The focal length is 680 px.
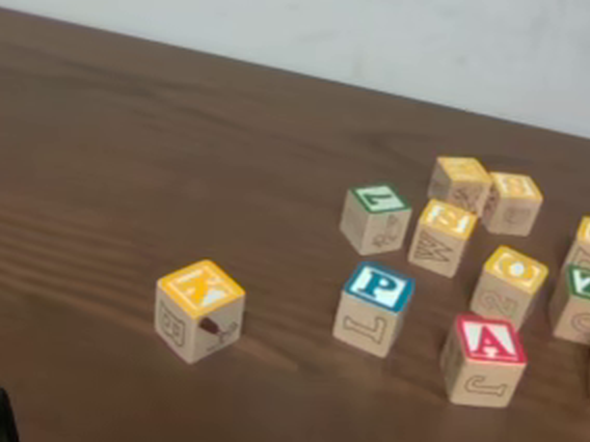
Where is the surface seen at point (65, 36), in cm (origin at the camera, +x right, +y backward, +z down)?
(-20.6, -61.3, -16.7)

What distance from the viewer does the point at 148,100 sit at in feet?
1.74

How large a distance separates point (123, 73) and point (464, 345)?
38.2cm

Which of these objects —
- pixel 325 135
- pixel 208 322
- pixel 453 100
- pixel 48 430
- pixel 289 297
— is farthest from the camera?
pixel 453 100

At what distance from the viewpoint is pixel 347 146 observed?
1.692 feet

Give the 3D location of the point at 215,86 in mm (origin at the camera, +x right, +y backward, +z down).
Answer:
(-67, -571, -114)

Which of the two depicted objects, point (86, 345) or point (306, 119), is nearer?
point (86, 345)

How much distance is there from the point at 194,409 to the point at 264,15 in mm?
408

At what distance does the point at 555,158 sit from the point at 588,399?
0.886 feet

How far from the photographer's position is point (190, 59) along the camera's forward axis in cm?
60.9

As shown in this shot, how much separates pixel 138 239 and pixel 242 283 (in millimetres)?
67

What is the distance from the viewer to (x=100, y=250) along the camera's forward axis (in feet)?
1.24

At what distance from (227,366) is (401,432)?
0.09m

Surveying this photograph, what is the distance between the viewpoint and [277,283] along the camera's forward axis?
374 millimetres

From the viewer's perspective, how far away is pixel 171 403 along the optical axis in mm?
300

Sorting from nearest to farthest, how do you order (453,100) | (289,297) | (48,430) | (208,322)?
(48,430) < (208,322) < (289,297) < (453,100)

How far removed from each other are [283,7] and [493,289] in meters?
0.35

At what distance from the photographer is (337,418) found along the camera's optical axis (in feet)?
1.00

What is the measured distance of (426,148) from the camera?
53.2 centimetres

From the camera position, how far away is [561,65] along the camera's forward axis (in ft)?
1.87

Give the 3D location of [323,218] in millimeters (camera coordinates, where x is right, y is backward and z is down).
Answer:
(19, -431, -2)

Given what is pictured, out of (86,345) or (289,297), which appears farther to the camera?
(289,297)
